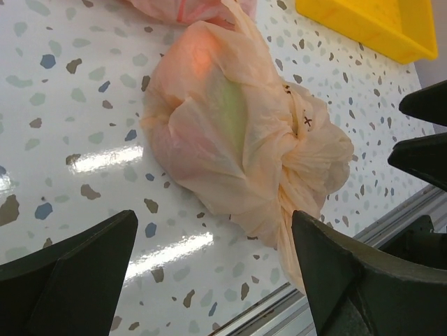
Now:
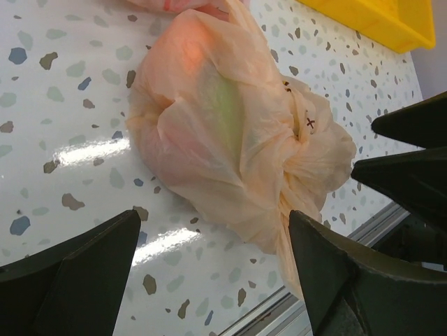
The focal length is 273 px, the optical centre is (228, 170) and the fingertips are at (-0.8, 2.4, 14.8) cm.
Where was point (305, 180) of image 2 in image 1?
[303, 174]
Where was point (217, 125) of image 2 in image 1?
[223, 123]
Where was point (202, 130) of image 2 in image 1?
[209, 127]
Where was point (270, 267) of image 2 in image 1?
[273, 263]
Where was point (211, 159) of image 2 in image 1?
[217, 153]
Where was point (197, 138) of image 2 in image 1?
[204, 134]
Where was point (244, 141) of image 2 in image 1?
[247, 137]
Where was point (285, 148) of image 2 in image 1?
[283, 143]
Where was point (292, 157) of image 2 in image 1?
[291, 151]
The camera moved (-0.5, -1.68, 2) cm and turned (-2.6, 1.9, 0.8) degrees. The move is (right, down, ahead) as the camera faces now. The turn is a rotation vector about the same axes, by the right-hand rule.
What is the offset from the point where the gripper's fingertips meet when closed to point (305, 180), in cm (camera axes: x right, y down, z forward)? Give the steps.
In image 1: (303, 174)
Lens distortion: small
Without the rotation = (303, 174) rotated by (2.6, -1.9, -0.8) degrees = (293, 161)
Parallax in y = 161 - 180 = -19 px
Pixels from centre = 161 - 170 = -9 px
Depth = (focal length · move down - pixels from centre · move ahead) / parallax = (273 · (-1.68) - (-9) · 2) / (-19) = (-458.64 - (-18)) / (-19) = -440.64 / (-19) = 23.2 cm
Right of the camera = (x - centre x) · depth / focal length = (305 - 228) · 23.2 / 273 = 6.5 cm
Down from the camera = (y - centre y) · depth / focal length = (180 - 170) · 23.2 / 273 = 0.8 cm
Offset = (right, down, depth) - fingertips = (6.5, 0.8, 23.2) - (-0.8, 2.4, 14.8) = (7.3, -1.6, 8.4) cm
Between the fingers? no
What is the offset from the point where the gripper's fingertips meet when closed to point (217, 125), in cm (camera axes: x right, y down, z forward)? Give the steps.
In image 1: (223, 123)
Lens distortion: small
Without the rotation = (223, 123) rotated by (2.6, -1.9, -0.8) degrees = (213, 110)
Parallax in y = 110 - 125 = -15 px
Pixels from centre = 110 - 170 = -60 px
Depth = (focal length · move down - pixels from centre · move ahead) / parallax = (273 · (-1.68) - (-60) · 2) / (-15) = (-458.64 - (-120)) / (-15) = -338.64 / (-15) = 22.6 cm
Right of the camera = (x - centre x) · depth / focal length = (217 - 228) · 22.6 / 273 = -0.9 cm
Down from the camera = (y - centre y) · depth / focal length = (125 - 170) · 22.6 / 273 = -3.7 cm
Offset = (right, down, depth) - fingertips = (-0.9, -3.7, 22.6) - (-0.8, 2.4, 14.8) = (-0.1, -6.1, 7.8) cm
Between the fingers? no
